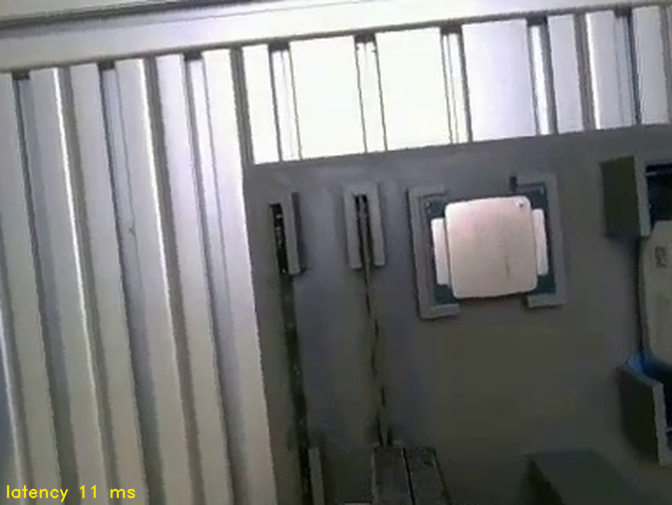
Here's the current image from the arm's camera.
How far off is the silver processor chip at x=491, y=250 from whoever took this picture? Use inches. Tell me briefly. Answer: Around 11.6 inches.
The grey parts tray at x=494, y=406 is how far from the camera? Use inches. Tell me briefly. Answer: The grey parts tray at x=494, y=406 sits about 12.2 inches away.
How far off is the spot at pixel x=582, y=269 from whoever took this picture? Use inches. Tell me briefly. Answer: Its depth is about 12.1 inches.
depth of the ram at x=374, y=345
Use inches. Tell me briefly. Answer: That's 12.2 inches.
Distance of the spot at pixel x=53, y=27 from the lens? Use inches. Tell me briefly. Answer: 12.9 inches or so.
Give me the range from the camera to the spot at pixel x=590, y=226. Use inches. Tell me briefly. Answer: About 12.1 inches.
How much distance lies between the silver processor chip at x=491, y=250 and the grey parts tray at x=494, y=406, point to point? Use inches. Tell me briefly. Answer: roughly 2.9 inches
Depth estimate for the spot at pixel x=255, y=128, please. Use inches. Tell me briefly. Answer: Maybe 12.5 inches.
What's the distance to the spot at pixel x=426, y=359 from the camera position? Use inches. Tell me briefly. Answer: It's roughly 12.3 inches from the lens.
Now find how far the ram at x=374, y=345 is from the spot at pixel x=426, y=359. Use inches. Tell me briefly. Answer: Around 1.0 inches, point to point.
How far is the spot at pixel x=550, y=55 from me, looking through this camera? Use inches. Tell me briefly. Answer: Estimated at 12.4 inches.
